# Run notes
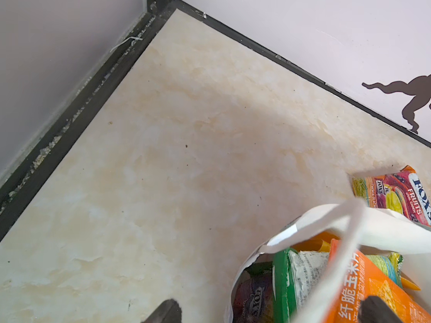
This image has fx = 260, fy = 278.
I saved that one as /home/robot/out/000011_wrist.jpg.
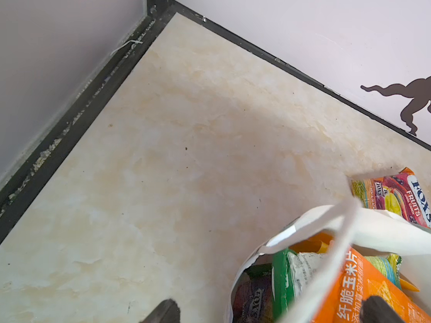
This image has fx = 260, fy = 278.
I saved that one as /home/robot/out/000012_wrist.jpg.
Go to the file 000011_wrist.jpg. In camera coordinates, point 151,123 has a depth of 42 centimeters.
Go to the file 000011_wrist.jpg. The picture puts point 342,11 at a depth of 45 centimeters.
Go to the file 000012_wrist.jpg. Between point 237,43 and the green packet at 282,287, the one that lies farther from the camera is point 237,43.
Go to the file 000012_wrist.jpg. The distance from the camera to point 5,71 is 35 centimeters.
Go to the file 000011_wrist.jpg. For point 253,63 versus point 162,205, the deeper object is point 253,63.
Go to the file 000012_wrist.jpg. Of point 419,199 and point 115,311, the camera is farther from point 419,199.
